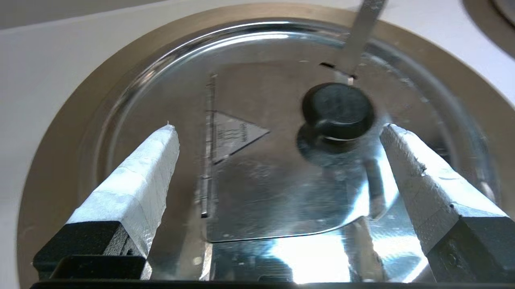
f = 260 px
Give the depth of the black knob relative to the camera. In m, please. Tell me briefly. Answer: Its depth is about 0.149 m.
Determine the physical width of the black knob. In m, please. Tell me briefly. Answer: The black knob: about 0.039 m.
